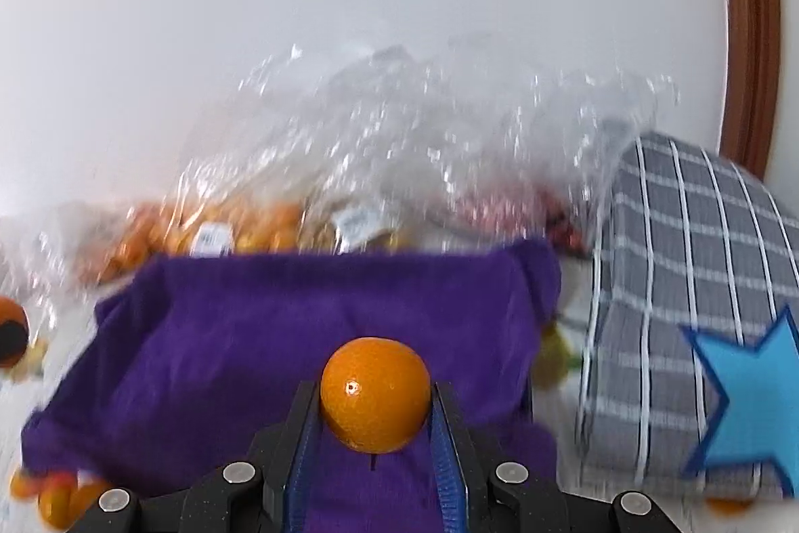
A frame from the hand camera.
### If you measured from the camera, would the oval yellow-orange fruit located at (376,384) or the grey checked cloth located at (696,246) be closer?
The oval yellow-orange fruit.

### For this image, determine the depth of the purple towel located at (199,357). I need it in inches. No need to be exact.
Roughly 12 inches.

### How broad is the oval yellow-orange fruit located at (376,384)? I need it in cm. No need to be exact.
Roughly 3 centimeters.

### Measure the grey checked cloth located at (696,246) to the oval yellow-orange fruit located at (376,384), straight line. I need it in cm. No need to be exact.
Roughly 30 centimeters.

